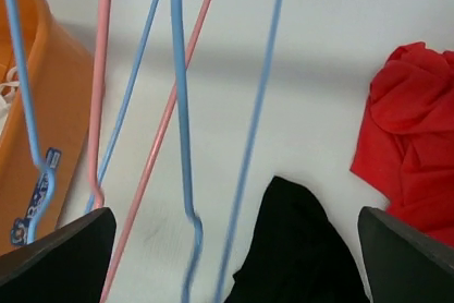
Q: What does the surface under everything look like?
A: It is a plain, smooth, whitish surface.
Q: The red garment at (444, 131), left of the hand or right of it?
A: right
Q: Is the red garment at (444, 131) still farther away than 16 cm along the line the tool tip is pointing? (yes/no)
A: Yes
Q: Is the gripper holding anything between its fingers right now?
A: No, the dark fingers are spread apart and don't appear to be gripping anything.
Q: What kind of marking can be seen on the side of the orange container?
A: It has a dark label or printed patch with lighter lettering on it.
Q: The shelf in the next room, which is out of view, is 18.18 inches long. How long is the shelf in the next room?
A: 18.18 inches
